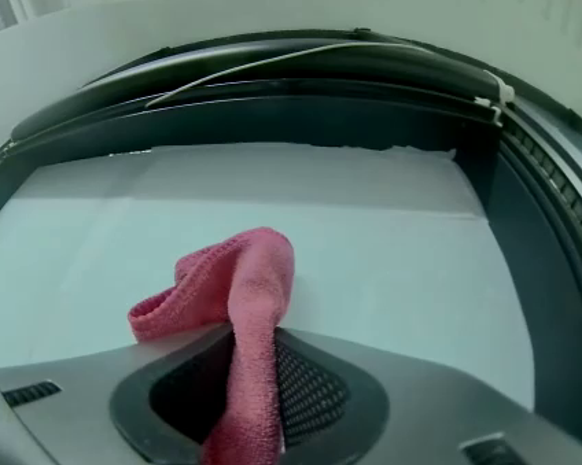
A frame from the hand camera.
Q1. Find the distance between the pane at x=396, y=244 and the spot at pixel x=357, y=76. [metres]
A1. About 0.153 metres

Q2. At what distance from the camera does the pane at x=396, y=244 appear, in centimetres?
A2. About 16.1 centimetres

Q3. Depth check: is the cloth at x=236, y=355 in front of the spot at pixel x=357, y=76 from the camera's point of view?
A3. Yep

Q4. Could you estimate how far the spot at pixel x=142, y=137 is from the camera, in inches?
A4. About 8.7 inches

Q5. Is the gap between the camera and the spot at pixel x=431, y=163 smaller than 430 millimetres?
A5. Yep

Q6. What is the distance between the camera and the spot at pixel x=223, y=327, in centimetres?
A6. About 9.7 centimetres

